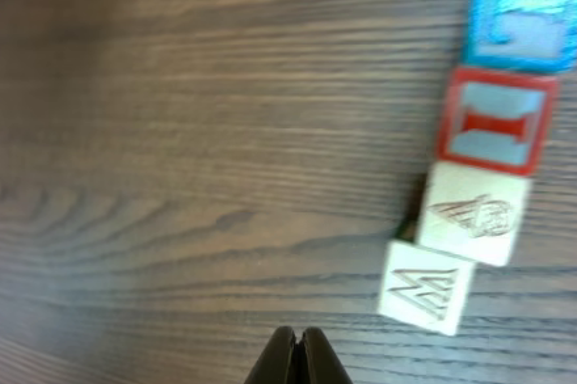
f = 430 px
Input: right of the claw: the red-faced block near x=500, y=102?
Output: yes
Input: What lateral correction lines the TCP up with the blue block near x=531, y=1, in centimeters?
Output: 6.5 to the right
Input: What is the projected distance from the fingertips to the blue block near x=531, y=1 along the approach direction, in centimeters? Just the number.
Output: 5.8
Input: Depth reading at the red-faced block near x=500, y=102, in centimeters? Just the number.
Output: 12.7
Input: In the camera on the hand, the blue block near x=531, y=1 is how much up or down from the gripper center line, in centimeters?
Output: 7.1 up
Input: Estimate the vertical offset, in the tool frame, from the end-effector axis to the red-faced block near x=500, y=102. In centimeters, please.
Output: 4.3 up
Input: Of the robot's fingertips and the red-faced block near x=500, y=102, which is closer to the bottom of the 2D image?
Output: the robot's fingertips
